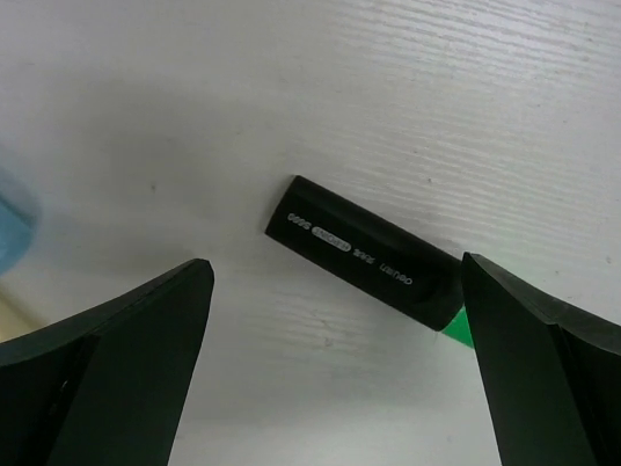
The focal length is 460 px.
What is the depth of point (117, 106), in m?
0.150
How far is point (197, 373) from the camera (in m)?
0.177
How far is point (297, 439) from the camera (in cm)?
18.8
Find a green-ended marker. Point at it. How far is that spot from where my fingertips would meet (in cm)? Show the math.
Where the fingertips would meet: at (336, 266), depth ≈ 14.9 cm
Green-ended marker: at (345, 239), depth ≈ 15.7 cm
Ahead = object depth - fingertip depth = 15.7 - 14.9 = 0.8 cm
Right of the fingertips ≈ 0.3 cm
Down from the fingertips ≈ -0.8 cm
Straight-line distance = sqrt(ahead^2 + right^2 + down^2) = sqrt(0.8^2 + 0.3^2 + (-0.8)^2) = 1.2 cm
